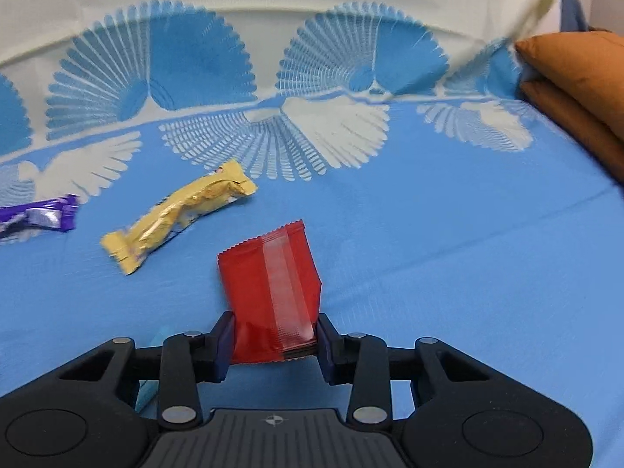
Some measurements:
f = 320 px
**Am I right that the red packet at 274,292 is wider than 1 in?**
yes

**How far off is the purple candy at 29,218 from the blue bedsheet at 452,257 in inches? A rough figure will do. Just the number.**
14

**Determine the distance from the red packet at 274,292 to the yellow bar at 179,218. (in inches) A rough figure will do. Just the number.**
5

